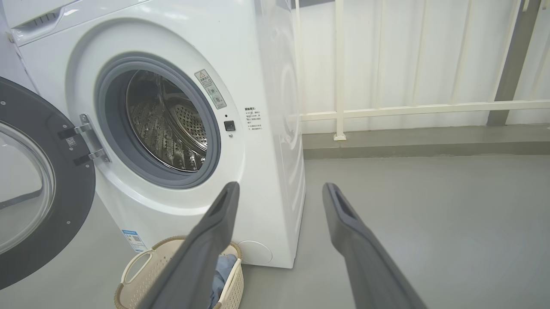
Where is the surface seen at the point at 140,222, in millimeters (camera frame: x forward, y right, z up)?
(646, -421, -215)

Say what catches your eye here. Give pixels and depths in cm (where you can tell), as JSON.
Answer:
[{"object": "washing machine door", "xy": [38, 193]}, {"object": "white railing", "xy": [408, 109], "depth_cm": 107.8}, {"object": "low kerb", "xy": [429, 148], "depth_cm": 103.2}, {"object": "blue printed clothes", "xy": [221, 265]}, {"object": "basket", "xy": [138, 275], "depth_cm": 54.3}]

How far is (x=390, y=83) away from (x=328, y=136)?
1.387 feet

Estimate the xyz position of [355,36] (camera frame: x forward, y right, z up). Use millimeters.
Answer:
(1014, 390, 577)

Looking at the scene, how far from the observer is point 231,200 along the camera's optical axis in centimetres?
9.5

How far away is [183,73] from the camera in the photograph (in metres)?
0.42

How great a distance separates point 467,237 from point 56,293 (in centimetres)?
133.5

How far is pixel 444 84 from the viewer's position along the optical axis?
40.74 inches

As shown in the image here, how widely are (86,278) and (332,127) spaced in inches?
50.98

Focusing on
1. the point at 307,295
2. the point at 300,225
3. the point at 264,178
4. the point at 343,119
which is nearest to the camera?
the point at 264,178

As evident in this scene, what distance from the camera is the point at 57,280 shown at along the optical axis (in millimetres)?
691

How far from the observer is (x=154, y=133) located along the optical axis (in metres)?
0.65

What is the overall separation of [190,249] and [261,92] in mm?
351

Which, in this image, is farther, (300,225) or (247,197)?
(300,225)

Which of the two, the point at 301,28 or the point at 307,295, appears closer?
the point at 307,295

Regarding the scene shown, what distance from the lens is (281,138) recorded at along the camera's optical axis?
49.0 cm

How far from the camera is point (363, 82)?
1101mm

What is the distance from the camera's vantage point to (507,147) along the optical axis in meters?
0.95
